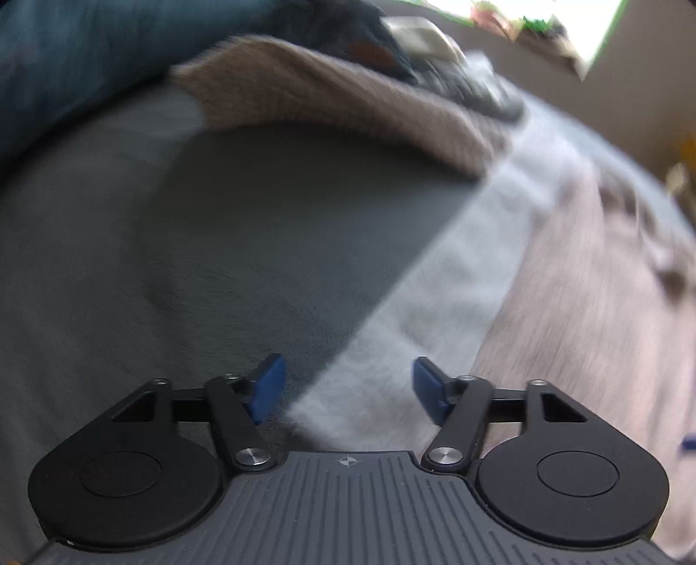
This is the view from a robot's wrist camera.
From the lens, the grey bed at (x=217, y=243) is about 8.0 inches away.
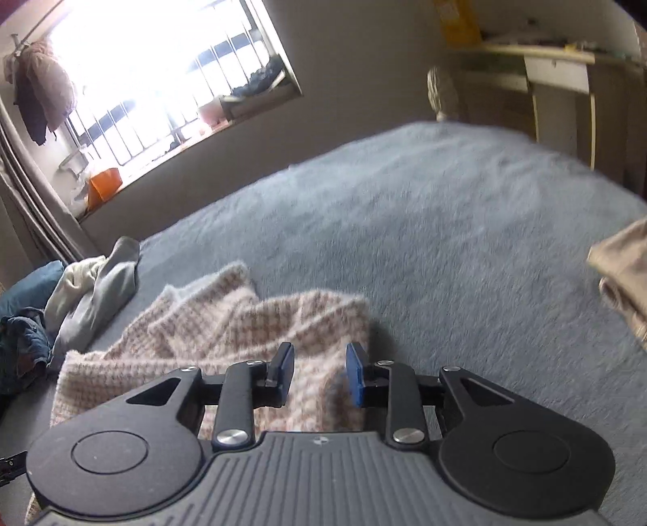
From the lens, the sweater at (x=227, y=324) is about 12.0 inches away.
